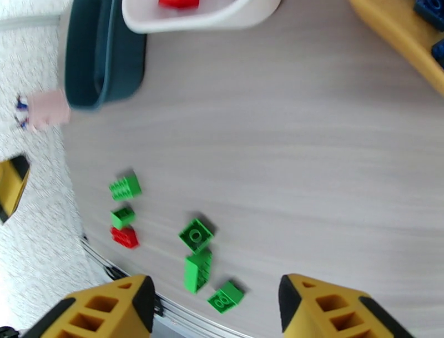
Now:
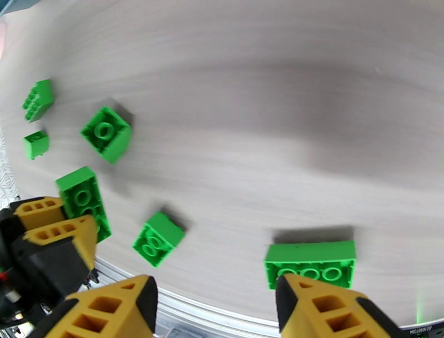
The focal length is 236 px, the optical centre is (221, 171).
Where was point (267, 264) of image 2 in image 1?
hidden
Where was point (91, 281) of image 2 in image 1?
[156, 314]
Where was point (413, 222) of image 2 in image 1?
[381, 298]
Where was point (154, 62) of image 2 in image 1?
[229, 201]
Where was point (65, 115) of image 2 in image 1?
[155, 208]
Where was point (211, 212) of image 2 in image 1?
[261, 285]
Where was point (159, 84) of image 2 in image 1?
[233, 215]
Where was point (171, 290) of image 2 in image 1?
[227, 326]
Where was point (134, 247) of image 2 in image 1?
[208, 300]
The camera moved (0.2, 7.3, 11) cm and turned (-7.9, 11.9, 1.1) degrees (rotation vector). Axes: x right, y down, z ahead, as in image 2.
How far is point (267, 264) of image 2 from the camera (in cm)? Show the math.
In image 1: hidden, so can't triangulate
Estimated depth ≈ 14.7 cm
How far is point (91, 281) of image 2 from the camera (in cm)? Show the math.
In image 1: (156, 314)
Lens distortion: too large to triangulate
Estimated depth ≈ 35.4 cm
